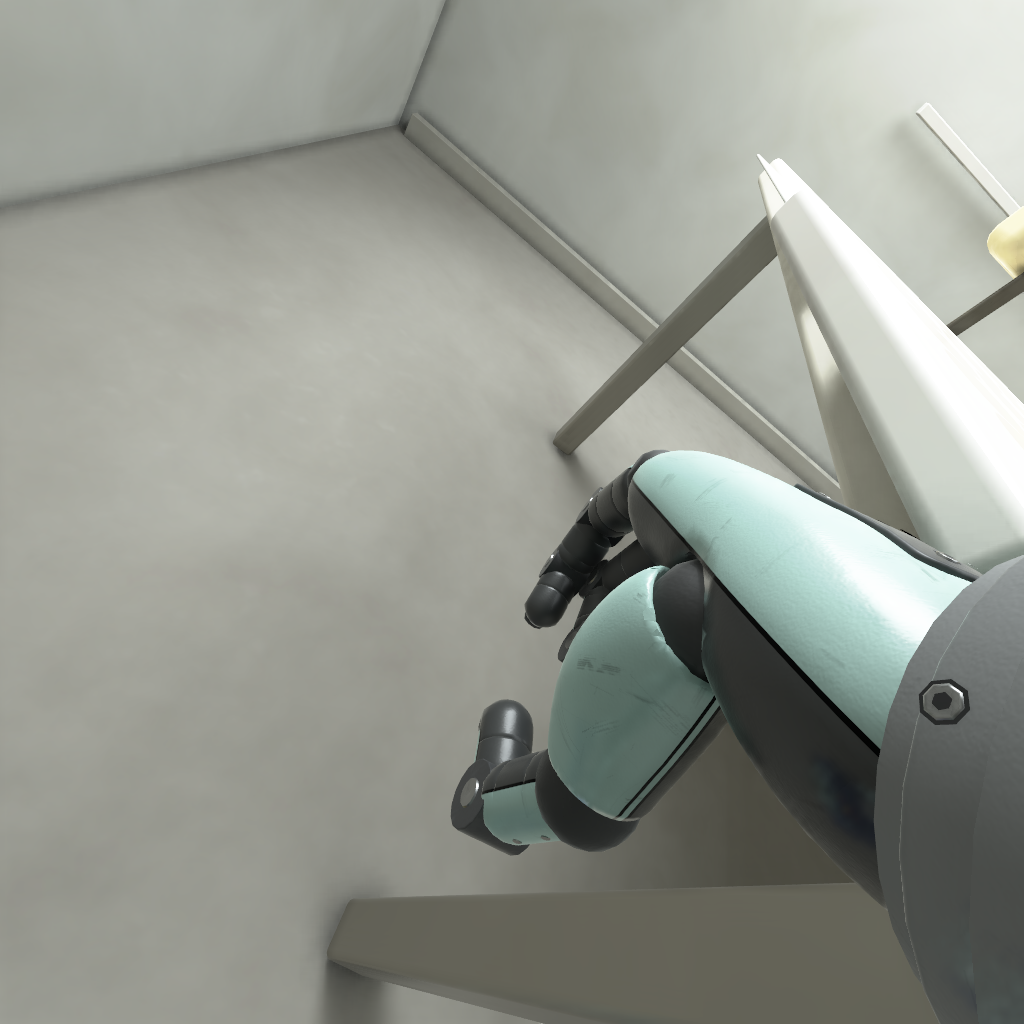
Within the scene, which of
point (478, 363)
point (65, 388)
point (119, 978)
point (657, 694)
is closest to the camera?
point (657, 694)

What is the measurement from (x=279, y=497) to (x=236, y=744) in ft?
1.267

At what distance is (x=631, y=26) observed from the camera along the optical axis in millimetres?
1573

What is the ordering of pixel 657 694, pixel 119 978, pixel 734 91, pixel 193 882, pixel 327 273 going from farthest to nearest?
pixel 734 91
pixel 327 273
pixel 193 882
pixel 119 978
pixel 657 694

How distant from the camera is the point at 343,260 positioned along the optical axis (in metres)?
1.309

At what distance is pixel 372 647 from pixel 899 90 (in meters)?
2.074

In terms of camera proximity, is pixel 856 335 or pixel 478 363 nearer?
pixel 856 335

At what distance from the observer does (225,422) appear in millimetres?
888

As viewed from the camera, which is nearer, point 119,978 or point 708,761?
point 119,978

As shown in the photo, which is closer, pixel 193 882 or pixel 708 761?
pixel 193 882

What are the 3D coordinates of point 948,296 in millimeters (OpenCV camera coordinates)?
(1490, -736, 1765)

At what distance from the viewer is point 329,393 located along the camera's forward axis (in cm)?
105.1

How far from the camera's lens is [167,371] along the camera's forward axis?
0.878 metres

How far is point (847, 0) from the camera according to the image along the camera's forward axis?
1.415 metres

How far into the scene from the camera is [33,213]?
896 millimetres

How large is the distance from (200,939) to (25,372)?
0.785 metres

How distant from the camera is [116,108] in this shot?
36.73 inches

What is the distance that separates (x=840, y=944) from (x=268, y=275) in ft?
4.374

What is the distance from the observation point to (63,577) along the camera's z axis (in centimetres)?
65.0

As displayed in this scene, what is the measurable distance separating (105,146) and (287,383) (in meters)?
0.537

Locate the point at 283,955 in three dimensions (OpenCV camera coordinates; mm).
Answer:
(-256, 497, 580)

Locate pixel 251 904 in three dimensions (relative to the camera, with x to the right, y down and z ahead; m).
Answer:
(-0.296, 0.446, 0.587)

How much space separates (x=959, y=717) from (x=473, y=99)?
2297 millimetres
